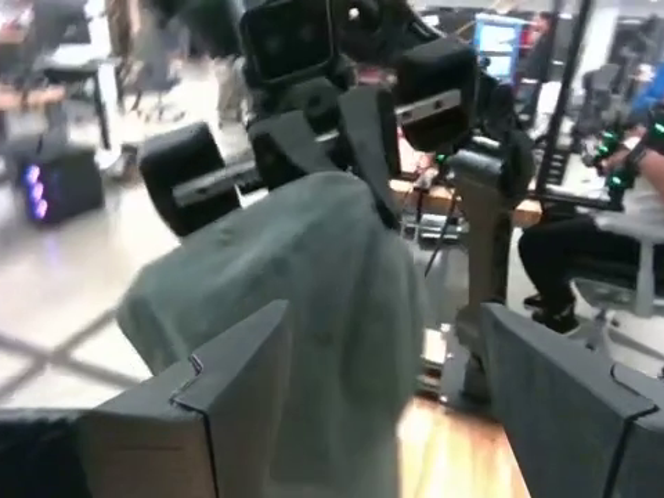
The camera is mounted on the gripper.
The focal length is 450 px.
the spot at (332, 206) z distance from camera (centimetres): 16.9
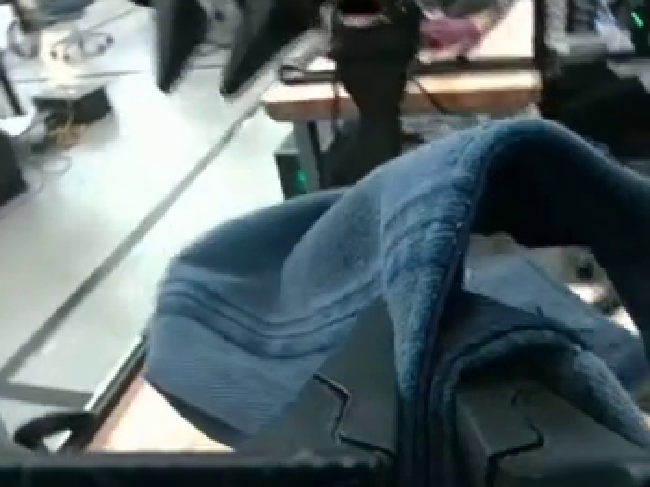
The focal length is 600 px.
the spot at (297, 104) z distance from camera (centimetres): 169.1
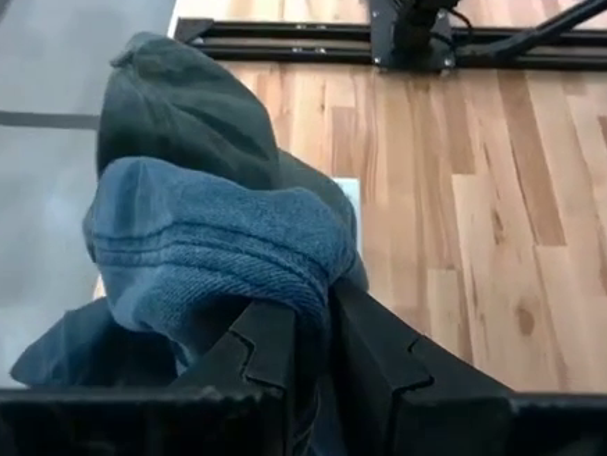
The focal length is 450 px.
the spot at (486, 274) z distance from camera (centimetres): 57.0
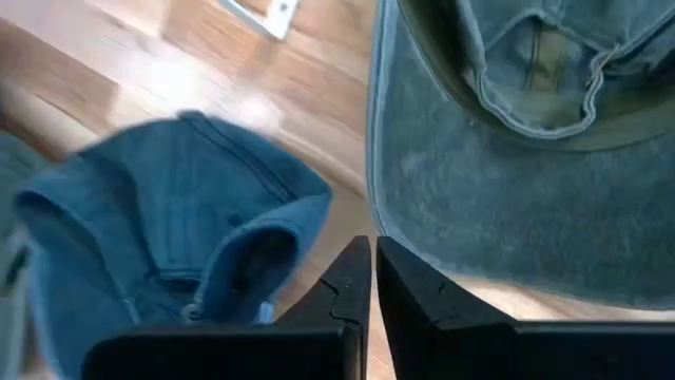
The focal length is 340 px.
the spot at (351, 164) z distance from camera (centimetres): 21.1
